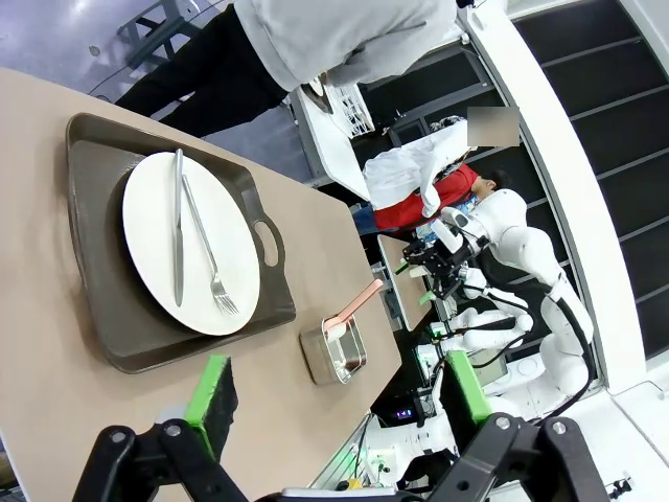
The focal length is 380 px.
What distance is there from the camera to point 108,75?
1.403 m

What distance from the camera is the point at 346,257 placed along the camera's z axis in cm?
110.2

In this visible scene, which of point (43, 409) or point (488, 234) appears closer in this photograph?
point (43, 409)

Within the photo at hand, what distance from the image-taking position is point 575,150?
3579mm

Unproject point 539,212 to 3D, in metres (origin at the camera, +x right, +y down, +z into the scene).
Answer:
(2.373, -0.505, 3.909)

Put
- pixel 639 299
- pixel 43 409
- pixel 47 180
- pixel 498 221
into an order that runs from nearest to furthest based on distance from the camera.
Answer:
pixel 43 409, pixel 47 180, pixel 498 221, pixel 639 299

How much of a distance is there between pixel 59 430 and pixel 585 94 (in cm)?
500.3

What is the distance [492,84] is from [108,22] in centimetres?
419.2

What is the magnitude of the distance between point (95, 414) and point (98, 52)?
70.15 inches

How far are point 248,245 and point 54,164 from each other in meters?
0.323

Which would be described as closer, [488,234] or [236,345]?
[236,345]

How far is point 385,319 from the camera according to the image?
1.240m

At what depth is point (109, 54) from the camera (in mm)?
1427

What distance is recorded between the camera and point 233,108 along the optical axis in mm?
1051

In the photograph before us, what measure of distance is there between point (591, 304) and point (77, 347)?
180.90 inches

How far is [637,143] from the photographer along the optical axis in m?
3.273

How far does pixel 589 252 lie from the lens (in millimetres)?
3571

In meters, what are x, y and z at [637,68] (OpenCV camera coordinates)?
(3.762, -2.331, 3.174)

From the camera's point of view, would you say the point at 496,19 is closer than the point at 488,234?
No

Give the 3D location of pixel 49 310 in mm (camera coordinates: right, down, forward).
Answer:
(-254, 48, 272)

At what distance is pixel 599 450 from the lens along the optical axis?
2.597 meters

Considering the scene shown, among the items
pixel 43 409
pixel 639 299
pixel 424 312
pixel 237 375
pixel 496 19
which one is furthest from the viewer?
pixel 496 19

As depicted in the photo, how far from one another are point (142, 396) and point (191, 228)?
23.8 centimetres
